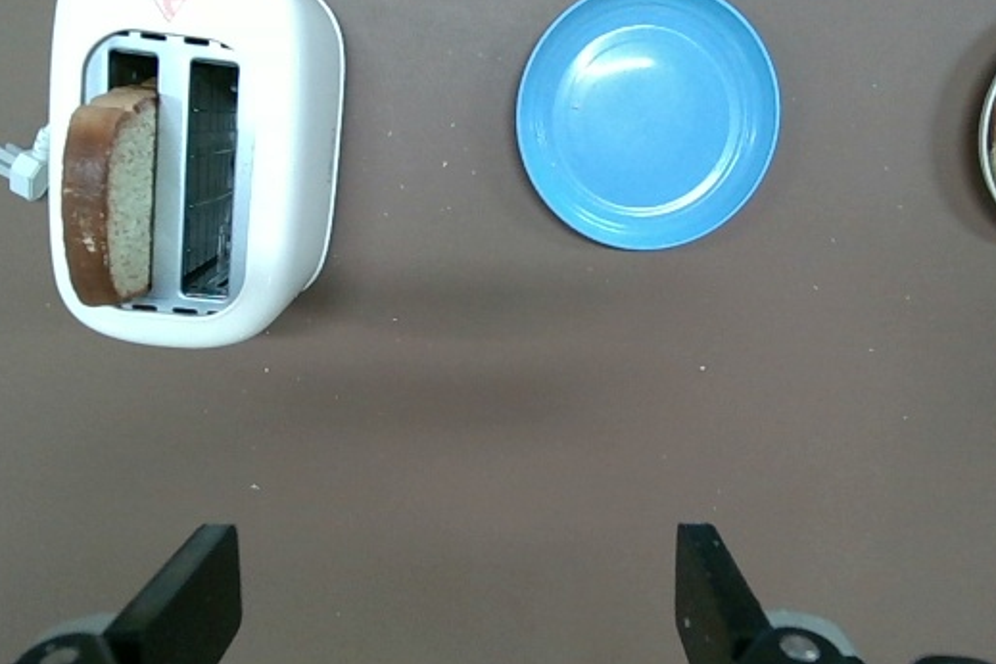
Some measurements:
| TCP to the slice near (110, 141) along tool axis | 18.2 centimetres |
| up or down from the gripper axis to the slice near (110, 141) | up |
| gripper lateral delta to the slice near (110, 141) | 17.1 centimetres left |
